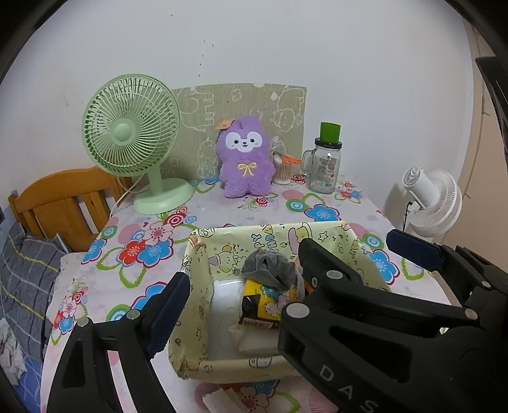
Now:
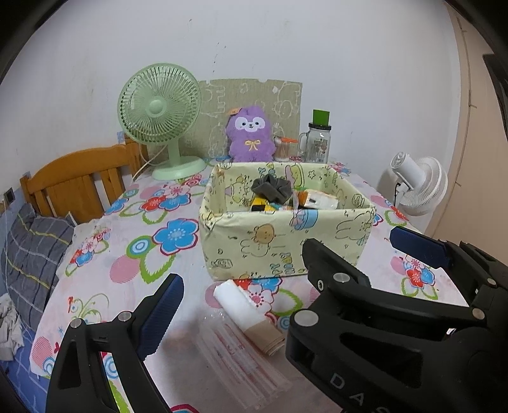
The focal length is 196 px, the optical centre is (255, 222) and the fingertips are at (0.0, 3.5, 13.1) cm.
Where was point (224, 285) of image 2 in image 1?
[212, 396]
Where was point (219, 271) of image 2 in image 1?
[204, 375]
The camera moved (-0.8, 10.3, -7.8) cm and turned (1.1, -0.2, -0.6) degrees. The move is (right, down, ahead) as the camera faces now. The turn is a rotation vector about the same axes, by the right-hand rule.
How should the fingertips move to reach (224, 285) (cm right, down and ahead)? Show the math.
In image 1: (212, 396)
Lens distortion: too large to triangulate
Depth by eye ≈ 20.6 cm
Right of the camera ≈ -3.5 cm
Down from the camera ≈ 7.0 cm
Offset = (right, down, depth) − fingertips = (-3.5, 7.0, 20.6) − (0.0, 3.5, 13.1) = (-3.5, 3.5, 7.5) cm
Is that point where the fingertips would close? no
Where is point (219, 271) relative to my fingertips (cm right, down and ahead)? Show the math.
In image 1: (204, 375)
Lens distortion: too large to triangulate
Depth by eye ≈ 21.7 cm
Right of the camera ≈ -4.2 cm
Down from the camera ≈ 5.7 cm
Offset = (right, down, depth) − fingertips = (-4.2, 5.7, 21.7) − (0.0, 3.5, 13.1) = (-4.2, 2.2, 8.6) cm
Is that point where the fingertips would close? no
